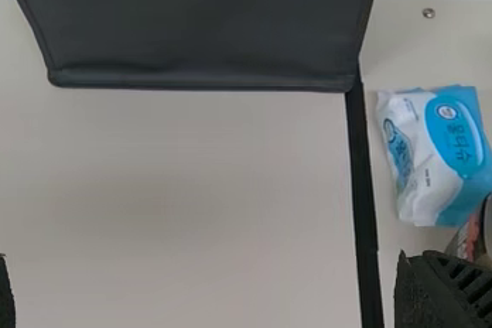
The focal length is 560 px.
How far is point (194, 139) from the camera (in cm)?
51.4
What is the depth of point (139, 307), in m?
0.447
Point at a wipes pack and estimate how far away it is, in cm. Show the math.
Position in the image: (443, 161)
Opposite edges: (390, 165), (488, 144)
Size in the image = √((488 - 390)² + (165 - 144)²) = 100 px
Real size ≈ 8.2 cm
Distance = focal length × real size / size in the image = 560 × 8.2 / 100 = 45.9 cm
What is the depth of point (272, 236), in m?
0.474
